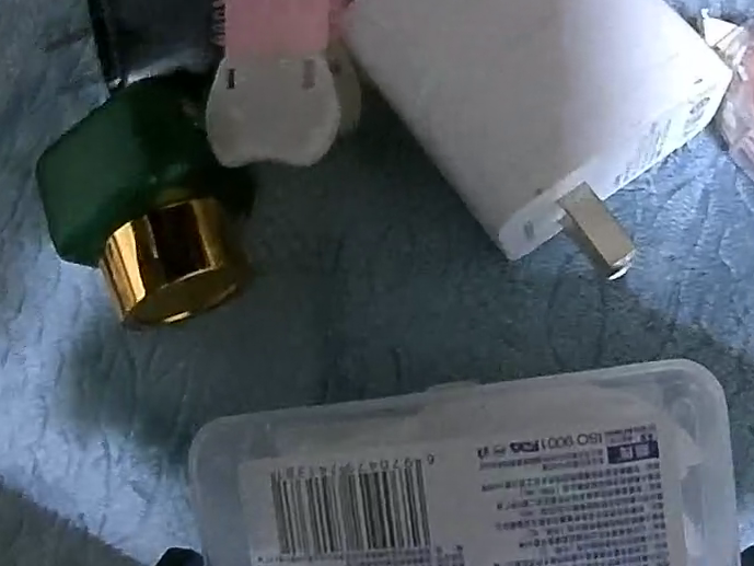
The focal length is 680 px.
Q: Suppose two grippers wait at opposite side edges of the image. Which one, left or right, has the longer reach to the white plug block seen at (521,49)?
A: left
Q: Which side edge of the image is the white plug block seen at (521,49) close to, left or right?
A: right
